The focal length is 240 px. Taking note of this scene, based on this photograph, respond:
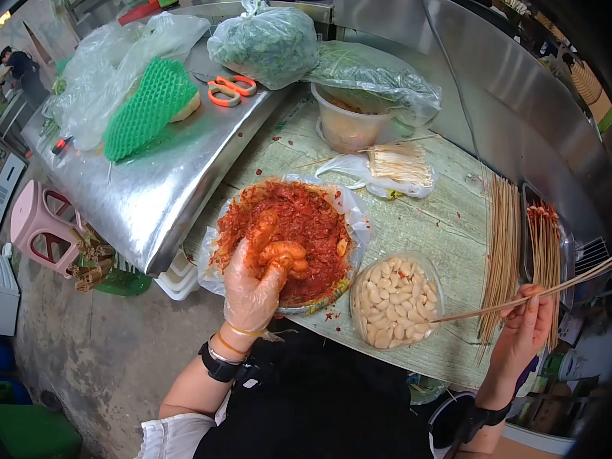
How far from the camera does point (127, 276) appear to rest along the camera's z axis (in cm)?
71.6

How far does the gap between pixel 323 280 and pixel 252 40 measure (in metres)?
0.408

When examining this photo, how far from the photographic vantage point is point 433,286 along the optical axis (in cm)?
33.3

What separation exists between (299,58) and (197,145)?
0.742 ft

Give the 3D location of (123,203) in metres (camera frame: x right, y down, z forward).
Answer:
(-0.291, -0.043, 0.293)

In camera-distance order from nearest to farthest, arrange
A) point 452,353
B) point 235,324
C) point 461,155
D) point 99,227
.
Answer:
point 235,324 < point 99,227 < point 452,353 < point 461,155

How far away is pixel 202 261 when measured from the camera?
1.075ft

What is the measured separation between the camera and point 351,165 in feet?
1.470

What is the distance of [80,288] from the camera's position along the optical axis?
0.508m

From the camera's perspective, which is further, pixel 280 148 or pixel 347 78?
pixel 280 148

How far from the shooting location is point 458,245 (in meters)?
0.420

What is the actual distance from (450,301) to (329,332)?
24.8cm

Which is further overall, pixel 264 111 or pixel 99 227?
pixel 264 111

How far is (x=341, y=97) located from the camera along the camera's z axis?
368mm

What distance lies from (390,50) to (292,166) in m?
0.371

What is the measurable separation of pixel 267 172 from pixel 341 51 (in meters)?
0.287

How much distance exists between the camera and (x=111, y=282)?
25.26 inches

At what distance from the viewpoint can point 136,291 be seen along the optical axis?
84.5 cm

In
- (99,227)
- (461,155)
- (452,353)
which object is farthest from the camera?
(461,155)

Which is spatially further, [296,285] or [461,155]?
[461,155]

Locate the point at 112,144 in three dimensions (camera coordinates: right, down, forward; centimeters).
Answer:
(-33.5, -15.1, 29.0)

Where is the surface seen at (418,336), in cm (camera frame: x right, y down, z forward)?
(17.5, 16.1, 30.4)

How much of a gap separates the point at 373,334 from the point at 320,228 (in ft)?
0.593
